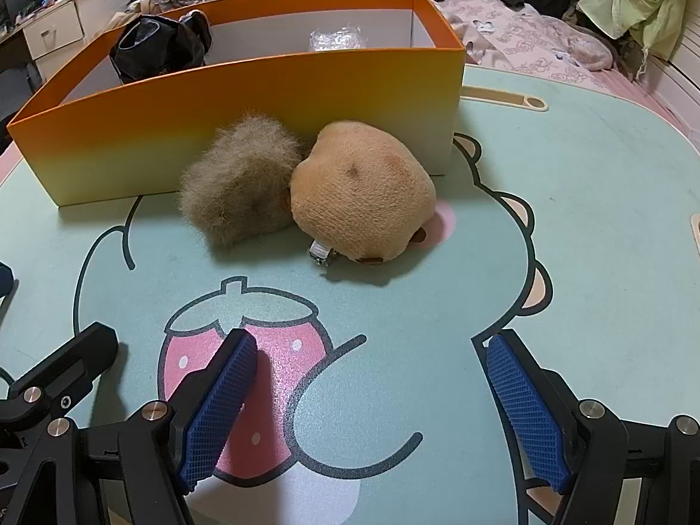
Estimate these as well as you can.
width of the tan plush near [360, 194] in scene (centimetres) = 4.8
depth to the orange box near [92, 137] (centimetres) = 13.4
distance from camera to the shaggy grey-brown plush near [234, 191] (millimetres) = 125
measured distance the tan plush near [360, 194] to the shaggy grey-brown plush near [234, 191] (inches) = 1.8
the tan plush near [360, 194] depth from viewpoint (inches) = 4.8
